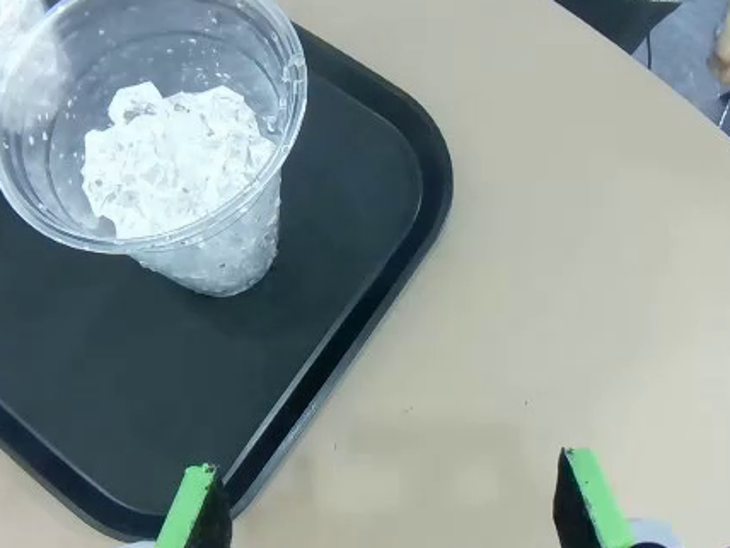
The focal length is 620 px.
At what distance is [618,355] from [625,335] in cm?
1.1

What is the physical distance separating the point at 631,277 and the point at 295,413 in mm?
184

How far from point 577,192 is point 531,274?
0.174ft

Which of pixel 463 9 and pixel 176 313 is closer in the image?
pixel 176 313

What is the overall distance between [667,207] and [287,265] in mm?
207

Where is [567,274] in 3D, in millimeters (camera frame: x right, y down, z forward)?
(102, 0, 304)

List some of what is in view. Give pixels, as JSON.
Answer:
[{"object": "taller cup", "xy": [166, 144]}]

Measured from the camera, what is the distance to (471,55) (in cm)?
33.1

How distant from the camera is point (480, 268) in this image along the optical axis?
30.4 cm

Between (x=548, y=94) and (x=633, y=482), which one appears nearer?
(x=633, y=482)

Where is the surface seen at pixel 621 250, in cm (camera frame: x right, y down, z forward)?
(13.5, -1.3, 30.8)

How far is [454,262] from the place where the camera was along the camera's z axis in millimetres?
305

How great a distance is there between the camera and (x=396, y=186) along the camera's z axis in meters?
0.311

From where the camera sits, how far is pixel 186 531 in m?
0.105

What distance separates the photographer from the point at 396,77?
32.7 cm

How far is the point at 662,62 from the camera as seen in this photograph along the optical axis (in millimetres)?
1191

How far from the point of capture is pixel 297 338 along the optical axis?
0.964ft

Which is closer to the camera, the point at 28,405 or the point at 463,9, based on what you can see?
the point at 28,405
